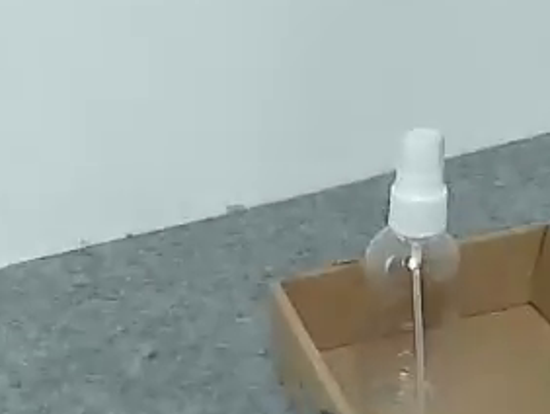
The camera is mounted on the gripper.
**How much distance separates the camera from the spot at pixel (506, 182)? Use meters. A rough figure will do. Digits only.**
0.61

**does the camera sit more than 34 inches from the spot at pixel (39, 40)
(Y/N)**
N

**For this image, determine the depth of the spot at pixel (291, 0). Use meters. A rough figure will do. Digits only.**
0.56

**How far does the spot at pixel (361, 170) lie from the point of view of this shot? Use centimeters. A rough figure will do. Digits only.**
64

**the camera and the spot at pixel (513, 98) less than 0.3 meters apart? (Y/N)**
N

